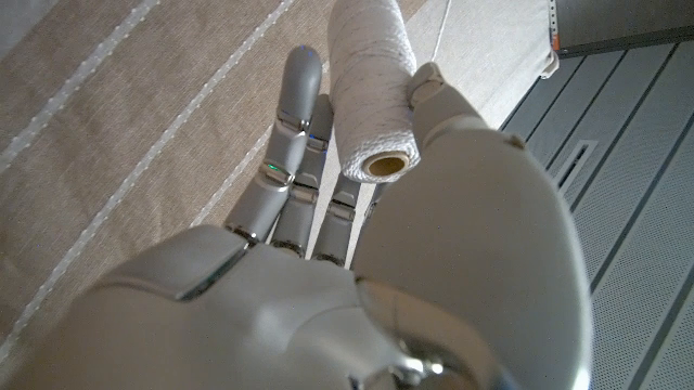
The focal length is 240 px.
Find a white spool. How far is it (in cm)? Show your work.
Position in the image: (372, 55)
Edges: (330, 93), (405, 88)
Apparent size = √((405 - 330)² + (93 - 88)²) = 75 px
Real size ≈ 3.8 cm
Depth = focal length × real size / apparent size = 240 × 3.8 / 75 = 12.2 cm
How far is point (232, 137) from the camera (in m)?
0.40
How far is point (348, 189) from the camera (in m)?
0.14
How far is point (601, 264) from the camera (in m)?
0.93
